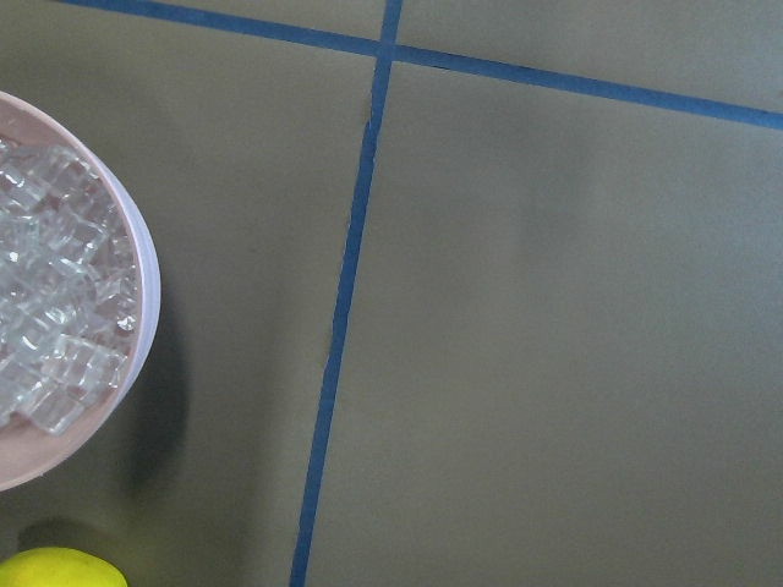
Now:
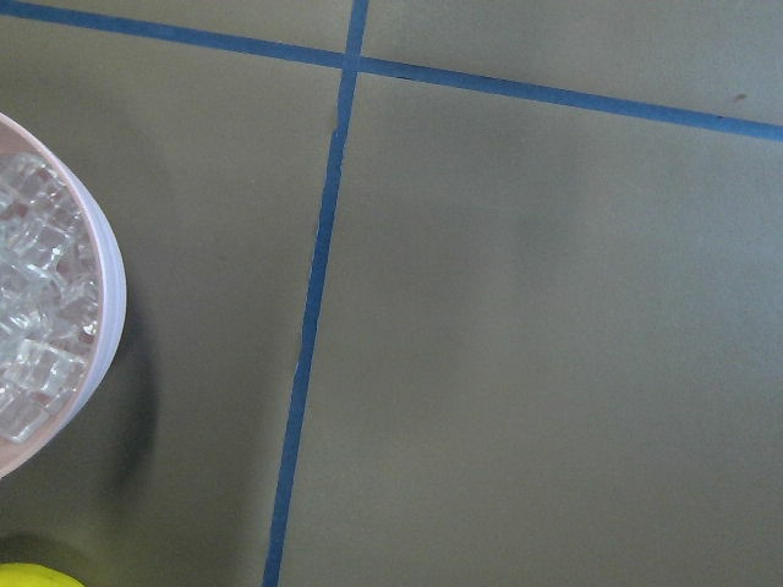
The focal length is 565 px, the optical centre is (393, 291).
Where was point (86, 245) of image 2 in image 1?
[120, 239]
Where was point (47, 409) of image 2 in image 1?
[82, 401]
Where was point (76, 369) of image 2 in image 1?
[112, 363]
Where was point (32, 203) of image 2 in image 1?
[66, 197]
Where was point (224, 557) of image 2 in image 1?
[253, 544]
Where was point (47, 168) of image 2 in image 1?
[80, 161]
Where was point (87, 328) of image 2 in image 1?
[122, 322]
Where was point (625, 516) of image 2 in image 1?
[650, 512]
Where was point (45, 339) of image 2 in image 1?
[82, 334]
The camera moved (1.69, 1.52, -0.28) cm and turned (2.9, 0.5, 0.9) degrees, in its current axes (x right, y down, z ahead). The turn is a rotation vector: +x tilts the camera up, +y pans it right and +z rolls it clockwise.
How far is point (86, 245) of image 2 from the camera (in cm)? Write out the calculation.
In image 1: (120, 239)
Lens distortion: small
Without the rotation = (120, 239) rotated by (-2.9, -0.5, -0.9) degrees = (114, 272)
Disparity in x = 114 - 86 = 28 px
Pixels from centre = 114 - 393 = -279 px
Depth = (focal length · move right - pixels from centre · move ahead) / disparity = (565 · 1.69 - (-279) · (-0.28)) / 28 = (954.85 - 78.12) / 28 = 876.73 / 28 = 31.3 cm
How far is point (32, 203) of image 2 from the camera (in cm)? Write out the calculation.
In image 1: (66, 197)
Lens distortion: small
Without the rotation = (66, 197) rotated by (-2.9, -0.5, -0.9) degrees = (60, 231)
Disparity in x = 60 - 32 = 28 px
Pixels from centre = 60 - 393 = -333 px
Depth = (focal length · move right - pixels from centre · move ahead) / disparity = (565 · 1.69 - (-333) · (-0.28)) / 28 = (954.85 - 93.24) / 28 = 861.61 / 28 = 30.8 cm
